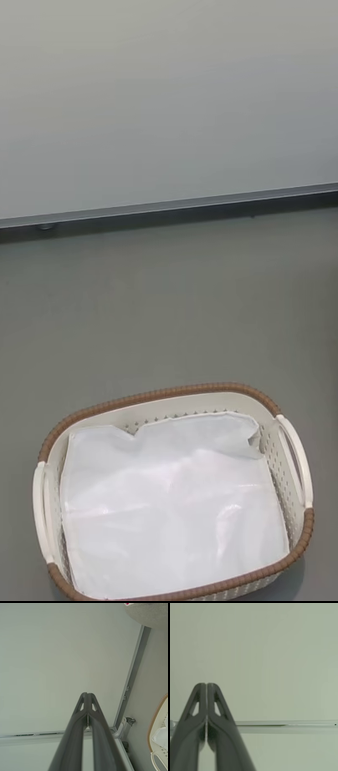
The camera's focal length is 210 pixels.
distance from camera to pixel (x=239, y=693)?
Roughly 797mm.
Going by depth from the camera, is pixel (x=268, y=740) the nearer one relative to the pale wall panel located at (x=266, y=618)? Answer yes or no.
No.
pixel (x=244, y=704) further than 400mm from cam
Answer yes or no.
Yes.
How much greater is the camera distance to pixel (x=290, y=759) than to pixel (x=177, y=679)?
Roughly 289mm.
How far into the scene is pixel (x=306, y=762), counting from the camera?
Roughly 1035mm.
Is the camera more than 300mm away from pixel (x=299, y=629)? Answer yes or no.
Yes.
